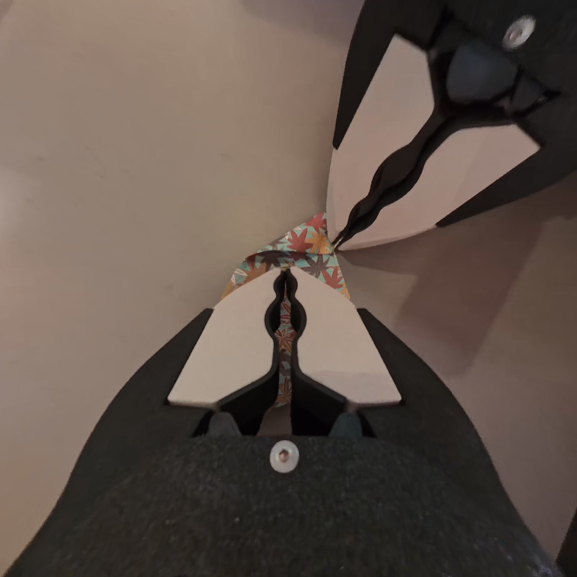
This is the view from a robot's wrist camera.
Between point x=508, y=401 and point x=451, y=102, the one that lies farther from the camera is point x=508, y=401.
Straight-line distance, point x=372, y=294 to point x=91, y=275: 18.9 cm.
Out of point x=372, y=294 and point x=146, y=27, closest to the camera is point x=372, y=294.
The depth of point x=91, y=275 is 16.5 cm.
Point x=121, y=214 is at a depth of 16.8 cm.
